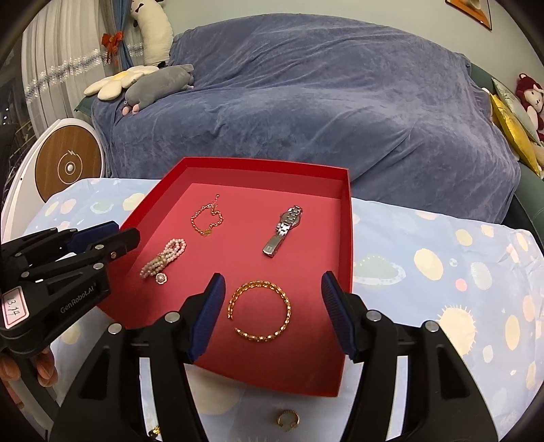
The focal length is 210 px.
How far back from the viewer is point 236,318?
174 millimetres

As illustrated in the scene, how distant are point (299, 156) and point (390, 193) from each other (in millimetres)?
352

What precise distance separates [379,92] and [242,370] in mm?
1067

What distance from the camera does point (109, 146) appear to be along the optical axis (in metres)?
0.864

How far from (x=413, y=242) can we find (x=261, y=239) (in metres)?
0.195

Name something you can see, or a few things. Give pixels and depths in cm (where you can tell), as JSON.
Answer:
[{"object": "pendant", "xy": [161, 278], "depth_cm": 19.8}, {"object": "light blue planet-print cloth", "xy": [442, 272], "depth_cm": 18.8}, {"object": "gold chain bracelet", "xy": [206, 221]}, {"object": "silver watch", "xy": [284, 230], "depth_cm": 23.4}, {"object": "red tray", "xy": [345, 272]}, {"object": "gold ring", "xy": [288, 420]}]

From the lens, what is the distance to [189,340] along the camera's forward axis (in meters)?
0.066

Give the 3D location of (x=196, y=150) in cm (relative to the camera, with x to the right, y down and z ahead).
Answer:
(-31.1, -28.7, 78.4)

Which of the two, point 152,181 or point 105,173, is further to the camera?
point 105,173

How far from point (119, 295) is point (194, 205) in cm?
16.4

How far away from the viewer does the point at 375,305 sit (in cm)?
17.2

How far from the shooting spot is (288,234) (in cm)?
24.1

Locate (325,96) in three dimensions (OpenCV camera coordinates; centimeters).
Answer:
(20.4, -47.6, 68.5)

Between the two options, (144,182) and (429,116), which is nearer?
(144,182)

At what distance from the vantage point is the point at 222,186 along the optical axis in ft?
1.021

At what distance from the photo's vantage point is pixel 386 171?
2.084 ft

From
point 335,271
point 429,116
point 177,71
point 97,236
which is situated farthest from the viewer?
point 177,71

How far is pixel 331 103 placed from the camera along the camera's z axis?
0.635 m
